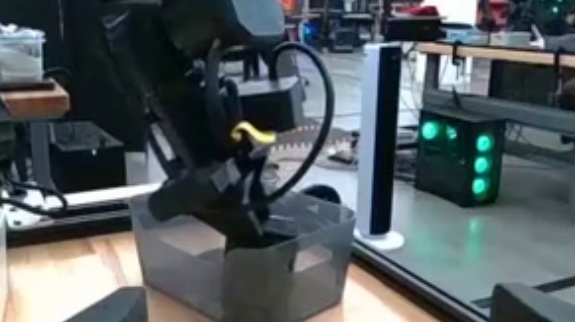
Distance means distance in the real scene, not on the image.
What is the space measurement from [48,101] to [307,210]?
1.43m

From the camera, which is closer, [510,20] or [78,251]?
[78,251]

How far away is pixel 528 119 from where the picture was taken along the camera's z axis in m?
3.64

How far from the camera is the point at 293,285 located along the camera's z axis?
0.53 metres

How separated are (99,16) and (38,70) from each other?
156.5cm

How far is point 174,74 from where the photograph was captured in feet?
1.57

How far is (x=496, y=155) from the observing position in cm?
382.4

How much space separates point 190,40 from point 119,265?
318 mm

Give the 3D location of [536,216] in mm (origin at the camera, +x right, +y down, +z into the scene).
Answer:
(1395, 317, 3677)

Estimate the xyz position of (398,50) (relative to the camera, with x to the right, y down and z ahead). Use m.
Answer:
(0.574, -0.574, 3.459)

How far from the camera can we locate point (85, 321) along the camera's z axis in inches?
3.47

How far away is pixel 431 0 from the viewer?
4.26 m

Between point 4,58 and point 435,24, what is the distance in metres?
2.55

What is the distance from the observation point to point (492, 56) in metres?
3.39

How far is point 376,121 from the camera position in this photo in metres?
3.37

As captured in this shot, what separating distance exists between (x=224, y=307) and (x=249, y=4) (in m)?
0.25

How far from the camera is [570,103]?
371.6 centimetres

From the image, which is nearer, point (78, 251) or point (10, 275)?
point (10, 275)

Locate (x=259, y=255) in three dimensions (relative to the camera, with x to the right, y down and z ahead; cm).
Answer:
(-2.2, 7.5, 50.1)

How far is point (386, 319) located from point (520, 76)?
357.6 centimetres

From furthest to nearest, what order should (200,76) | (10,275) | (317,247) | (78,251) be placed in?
(78,251)
(10,275)
(317,247)
(200,76)

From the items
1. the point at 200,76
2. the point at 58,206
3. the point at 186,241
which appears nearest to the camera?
the point at 200,76

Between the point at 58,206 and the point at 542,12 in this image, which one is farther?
the point at 542,12
